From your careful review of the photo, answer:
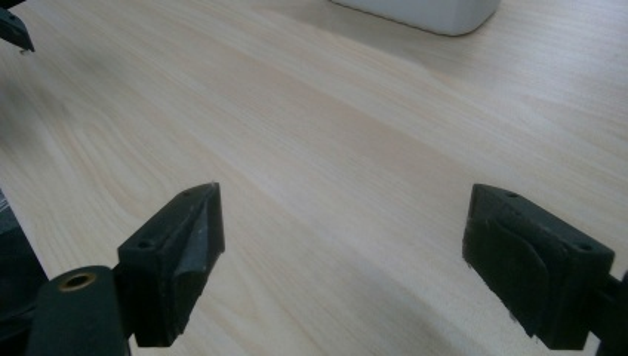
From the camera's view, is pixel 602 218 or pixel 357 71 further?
pixel 357 71

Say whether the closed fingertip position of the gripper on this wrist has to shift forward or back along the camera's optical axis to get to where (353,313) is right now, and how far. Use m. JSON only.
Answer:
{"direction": "forward", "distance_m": 0.031}

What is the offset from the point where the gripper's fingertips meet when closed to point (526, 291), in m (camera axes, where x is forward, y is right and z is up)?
(-0.038, 0.041, -0.020)

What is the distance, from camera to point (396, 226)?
0.163 metres

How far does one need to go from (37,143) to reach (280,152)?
190 mm

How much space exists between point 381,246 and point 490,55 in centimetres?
16.2

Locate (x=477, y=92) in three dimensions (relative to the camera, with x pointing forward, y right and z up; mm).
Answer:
(204, 105, 54)

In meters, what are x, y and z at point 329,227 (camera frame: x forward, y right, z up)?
(0.168, 0.008, -0.026)

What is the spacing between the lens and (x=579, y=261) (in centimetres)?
6.3

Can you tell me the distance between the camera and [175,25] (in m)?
0.306

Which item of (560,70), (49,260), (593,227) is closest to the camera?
(593,227)

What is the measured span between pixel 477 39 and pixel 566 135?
9.7 cm

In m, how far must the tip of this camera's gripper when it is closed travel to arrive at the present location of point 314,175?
0.075

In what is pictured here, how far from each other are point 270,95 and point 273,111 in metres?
0.017

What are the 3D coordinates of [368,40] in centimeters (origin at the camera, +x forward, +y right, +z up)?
(25.0, 4.2, 10.6)

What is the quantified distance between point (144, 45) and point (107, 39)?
4.9 cm

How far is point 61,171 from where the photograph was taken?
0.720ft

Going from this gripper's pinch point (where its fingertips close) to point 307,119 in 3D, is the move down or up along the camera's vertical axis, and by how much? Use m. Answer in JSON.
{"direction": "up", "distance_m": 0.045}

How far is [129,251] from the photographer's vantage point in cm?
6.3

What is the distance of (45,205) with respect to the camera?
20.5 centimetres

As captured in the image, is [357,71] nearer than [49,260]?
No

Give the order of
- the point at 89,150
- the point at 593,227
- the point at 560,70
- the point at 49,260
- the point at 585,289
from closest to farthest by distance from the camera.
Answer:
the point at 585,289, the point at 593,227, the point at 49,260, the point at 560,70, the point at 89,150

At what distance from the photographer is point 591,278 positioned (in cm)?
6.4

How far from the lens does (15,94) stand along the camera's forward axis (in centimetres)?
28.0

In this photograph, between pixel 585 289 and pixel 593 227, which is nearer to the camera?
pixel 585 289

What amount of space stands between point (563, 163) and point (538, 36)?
0.112 meters

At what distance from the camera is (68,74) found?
28.6 centimetres
